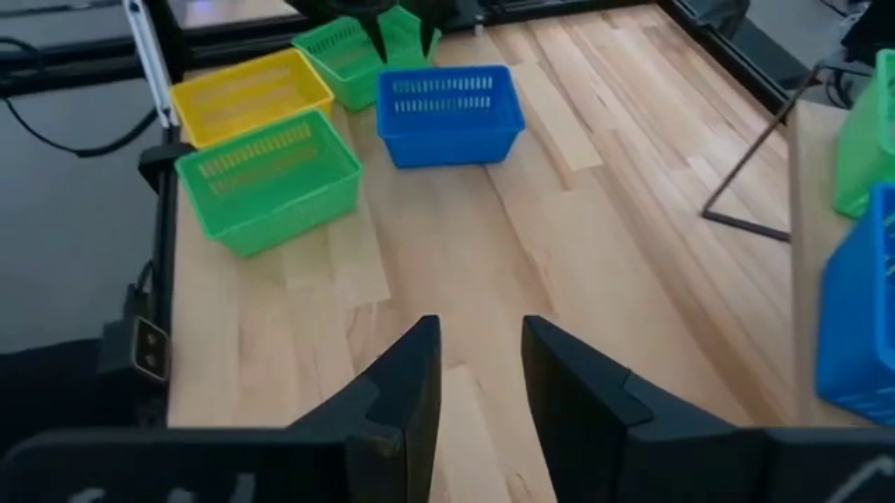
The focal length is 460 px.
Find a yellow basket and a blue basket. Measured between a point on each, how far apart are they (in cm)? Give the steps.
Yellow basket: pixel (259, 91), depth: about 54.9 cm
Blue basket: pixel (449, 111), depth: about 55.3 cm
Difference across the image: about 23.2 cm
Depth difference = 55.3 - 54.9 = 0.4 cm
Total distance = sqrt(difference across the image^2 + depth difference^2) = sqrt(23.2^2 + 0.4^2) = 23.2 cm
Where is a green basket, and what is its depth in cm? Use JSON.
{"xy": [271, 182], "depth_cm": 49.3}
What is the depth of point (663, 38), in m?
0.66
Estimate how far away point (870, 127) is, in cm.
27.6
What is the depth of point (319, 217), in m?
0.45
